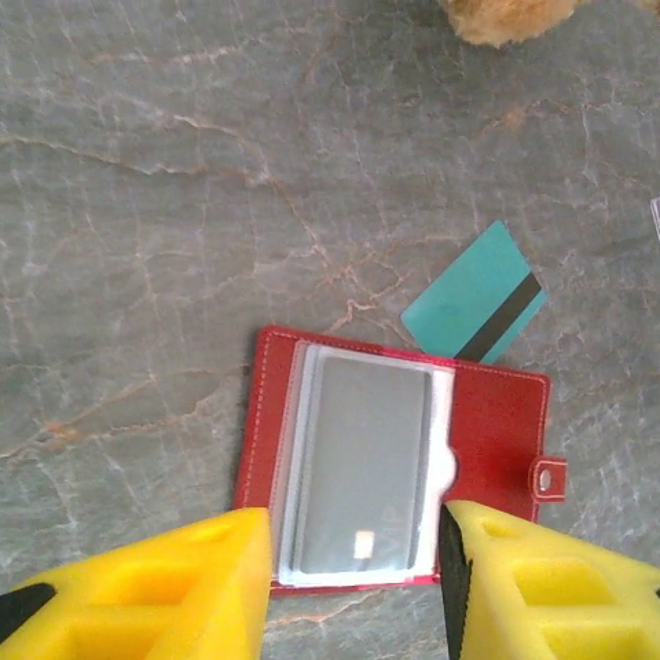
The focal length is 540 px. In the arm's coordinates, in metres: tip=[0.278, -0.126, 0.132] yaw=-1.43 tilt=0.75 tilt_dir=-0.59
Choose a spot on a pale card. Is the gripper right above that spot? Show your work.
Pale card: pixel (362, 476)
Going straight down, the gripper lands at: (181, 450)
Error right in the image ≈ 0.071 m
Error up in the image ≈ -0.015 m
Image right, in the arm's axes = (cos(yaw), sin(yaw)) = (cos(-1.43), sin(-1.43)) = (0.140, -0.990)
Image up, in the arm's axes = (-sin(yaw), cos(yaw)) = (0.990, 0.140)
Move = error right × image right + error up × image up = 0.071 × (0.140, -0.990) + (-0.015) × (0.990, 0.140) = (-0.005, -0.072) m
Goal = tip + move = (0.278, -0.126) + (-0.005, -0.072) = (0.273, -0.198) m
Length of the move = √((-0.005)² + (-0.072)²) = 0.072 m
Lined up (within 0.02 m)? 0.072 ≥ 0.02, so no
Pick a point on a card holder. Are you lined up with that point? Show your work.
Card holder: pixel (494, 426)
Going straight down, the gripper lands at: (181, 450)
Error right in the image ≈ 0.148 m
Error up in the image ≈ 0.000 m
Image right, in the arm's axes = (cos(yaw), sin(yaw)) = (cos(-1.43), sin(-1.43)) = (0.140, -0.990)
Image up, in the arm's axes = (-sin(yaw), cos(yaw)) = (0.990, 0.140)
Move = error right × image right + error up × image up = 0.148 × (0.140, -0.990) + 0.000 × (0.990, 0.140) = (0.021, -0.147) m
Goal = tip + move = (0.278, -0.126) + (0.021, -0.147) = (0.299, -0.273) m
Length of the move = √(0.021² + (-0.147)²) = 0.148 m
Lined up (within 0.02 m)? 0.148 ≥ 0.02, so no
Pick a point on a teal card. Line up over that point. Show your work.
Teal card: pixel (472, 296)
Going straight down, the gripper lands at: (181, 450)
Error right in the image ≈ 0.143 m
Error up in the image ≈ 0.066 m
Image right, in the arm's axes = (cos(yaw), sin(yaw)) = (cos(-1.43), sin(-1.43)) = (0.140, -0.990)
Image up, in the arm's axes = (-sin(yaw), cos(yaw)) = (0.990, 0.140)
Move = error right × image right + error up × image up = 0.143 × (0.140, -0.990) + 0.066 × (0.990, 0.140) = (0.085, -0.132) m
Goal = tip + move = (0.278, -0.126) + (0.085, -0.132) = (0.363, -0.258) m
Length of the move = √(0.085² + (-0.132)²) = 0.157 m
Lined up before the move (within 0.02 m)? 0.157 ≥ 0.02, so no
